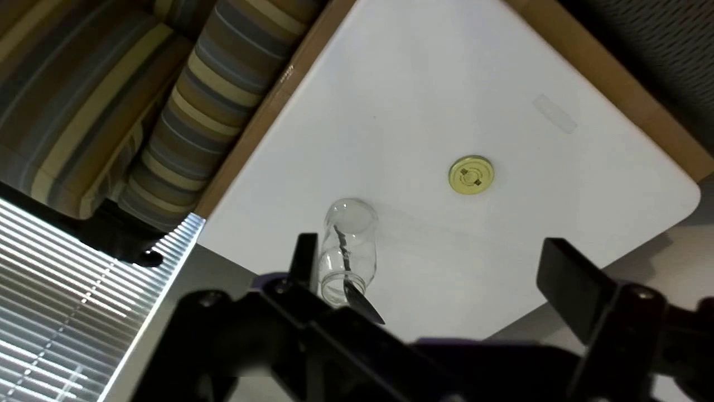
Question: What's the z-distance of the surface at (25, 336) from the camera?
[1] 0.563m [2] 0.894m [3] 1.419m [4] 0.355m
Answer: 2

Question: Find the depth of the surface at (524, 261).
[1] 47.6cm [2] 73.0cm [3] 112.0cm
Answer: 2

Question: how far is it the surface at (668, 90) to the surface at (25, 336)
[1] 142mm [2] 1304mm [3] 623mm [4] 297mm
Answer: 2

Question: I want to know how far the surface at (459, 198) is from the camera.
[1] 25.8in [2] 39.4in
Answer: 1

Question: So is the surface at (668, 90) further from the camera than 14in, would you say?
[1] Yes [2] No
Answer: 1

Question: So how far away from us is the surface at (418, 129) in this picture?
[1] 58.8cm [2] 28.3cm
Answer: 1

